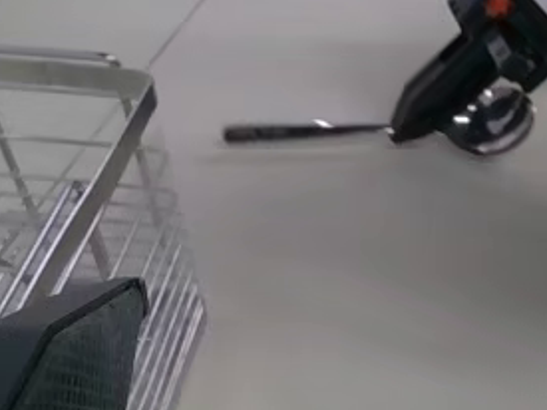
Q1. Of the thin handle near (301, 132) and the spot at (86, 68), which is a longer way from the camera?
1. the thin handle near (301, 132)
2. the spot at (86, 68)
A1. 1.

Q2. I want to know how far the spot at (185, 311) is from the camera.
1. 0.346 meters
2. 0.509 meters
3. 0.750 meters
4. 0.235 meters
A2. 1.

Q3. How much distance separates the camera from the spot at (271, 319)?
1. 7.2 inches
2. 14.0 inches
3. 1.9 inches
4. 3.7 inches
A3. 2.

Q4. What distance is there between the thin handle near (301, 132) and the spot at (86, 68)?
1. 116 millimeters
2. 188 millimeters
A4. 2.

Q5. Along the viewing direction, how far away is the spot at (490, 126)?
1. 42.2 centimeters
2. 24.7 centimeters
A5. 1.

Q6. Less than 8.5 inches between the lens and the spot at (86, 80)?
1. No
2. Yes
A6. 1.

